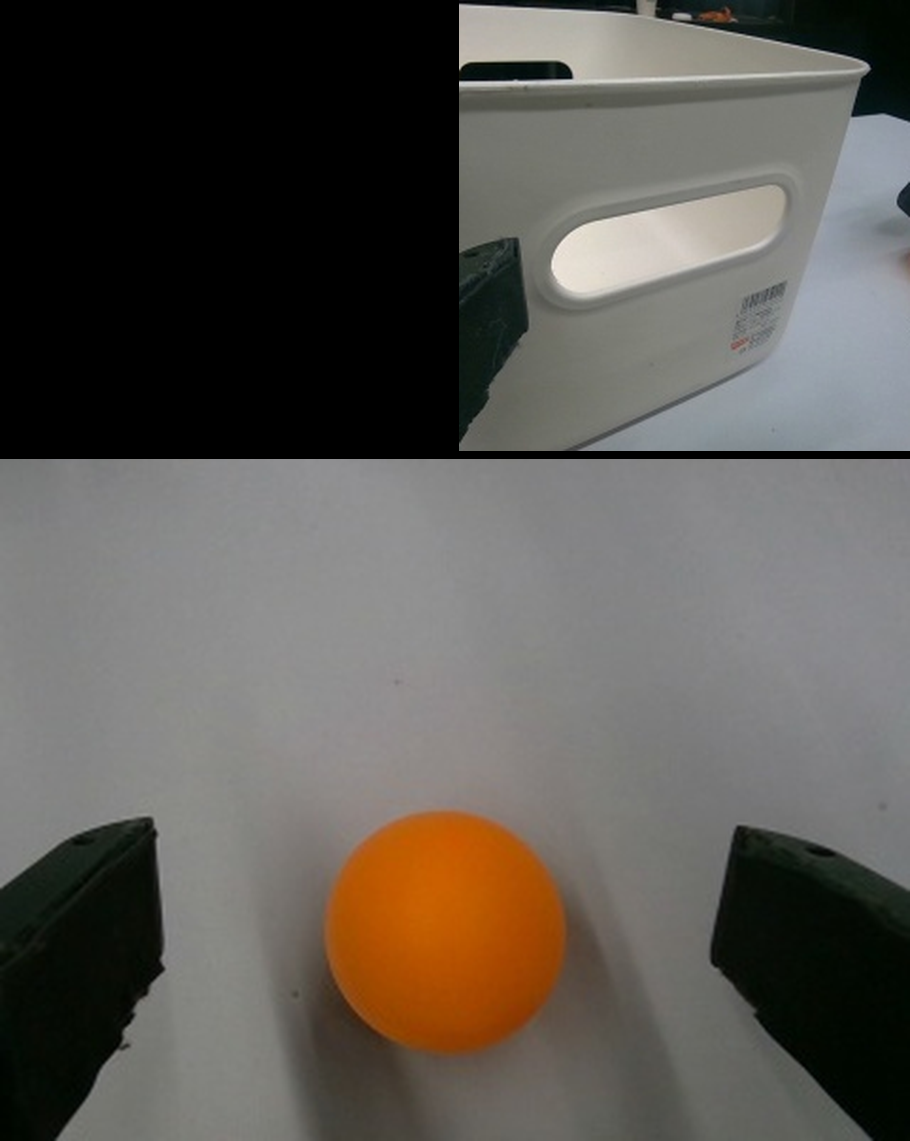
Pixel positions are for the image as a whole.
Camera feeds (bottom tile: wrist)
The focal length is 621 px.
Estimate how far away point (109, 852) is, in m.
0.08
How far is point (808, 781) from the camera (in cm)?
12.8
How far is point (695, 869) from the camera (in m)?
0.12
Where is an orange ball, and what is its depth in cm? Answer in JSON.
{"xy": [447, 929], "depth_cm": 8.9}
